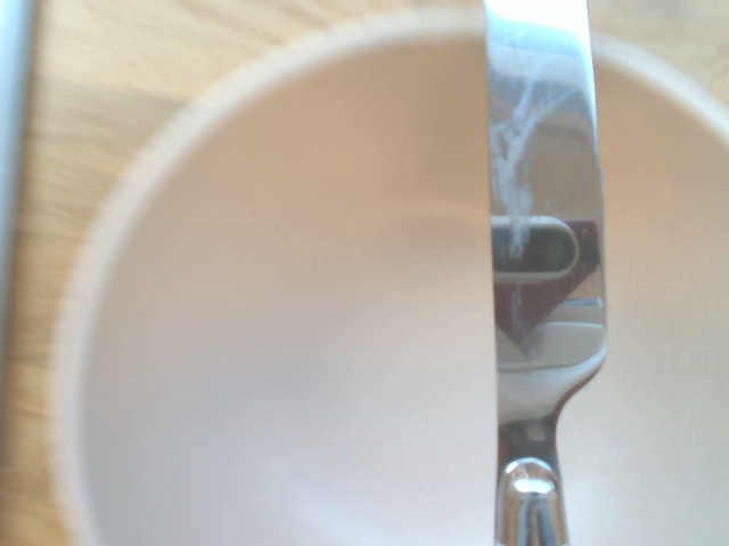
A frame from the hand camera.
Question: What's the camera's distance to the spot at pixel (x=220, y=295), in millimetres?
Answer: around 205 millimetres

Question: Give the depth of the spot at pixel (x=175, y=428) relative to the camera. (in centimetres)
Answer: around 19.8 centimetres

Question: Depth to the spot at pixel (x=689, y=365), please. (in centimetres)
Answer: around 22.5 centimetres

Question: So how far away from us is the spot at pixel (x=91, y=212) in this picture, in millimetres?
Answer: around 244 millimetres

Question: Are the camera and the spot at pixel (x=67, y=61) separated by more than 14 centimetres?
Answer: yep

